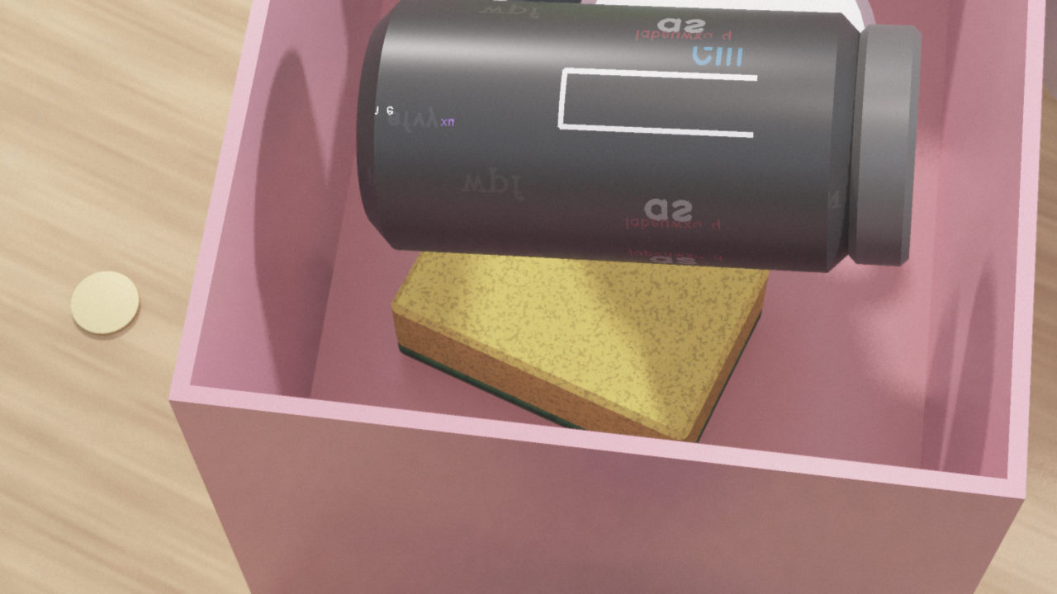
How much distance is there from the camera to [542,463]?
0.536 m

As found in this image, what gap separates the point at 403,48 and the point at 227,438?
0.346ft

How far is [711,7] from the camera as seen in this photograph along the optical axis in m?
0.613

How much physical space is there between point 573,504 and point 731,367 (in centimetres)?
14.8

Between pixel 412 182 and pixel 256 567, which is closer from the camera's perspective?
pixel 412 182

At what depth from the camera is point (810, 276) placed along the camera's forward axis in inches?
28.53

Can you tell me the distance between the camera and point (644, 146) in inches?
21.44

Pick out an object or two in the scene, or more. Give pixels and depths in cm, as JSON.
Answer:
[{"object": "sponge", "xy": [584, 336], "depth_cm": 67.5}, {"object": "coin", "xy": [105, 303], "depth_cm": 72.6}]

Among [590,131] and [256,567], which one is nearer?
[590,131]

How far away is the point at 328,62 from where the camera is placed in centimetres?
67.4

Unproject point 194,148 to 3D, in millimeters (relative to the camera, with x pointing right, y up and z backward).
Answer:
(-111, 49, -751)

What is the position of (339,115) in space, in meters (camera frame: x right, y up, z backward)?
(-0.059, 0.057, -0.707)

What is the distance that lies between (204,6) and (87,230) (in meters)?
0.092

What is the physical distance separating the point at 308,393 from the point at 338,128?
0.275ft

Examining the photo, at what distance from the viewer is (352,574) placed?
2.092ft

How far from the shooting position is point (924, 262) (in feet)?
2.383

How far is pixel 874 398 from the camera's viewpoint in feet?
2.319

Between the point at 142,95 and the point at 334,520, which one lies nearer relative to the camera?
the point at 334,520
